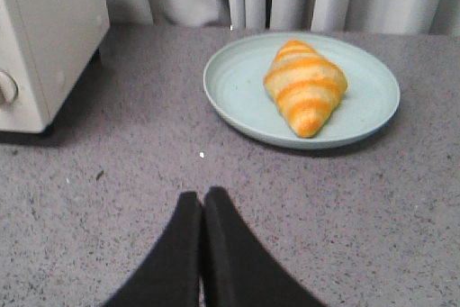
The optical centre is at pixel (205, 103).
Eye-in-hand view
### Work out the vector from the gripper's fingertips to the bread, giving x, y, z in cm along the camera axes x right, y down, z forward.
(9.9, -4.9, 31.7)

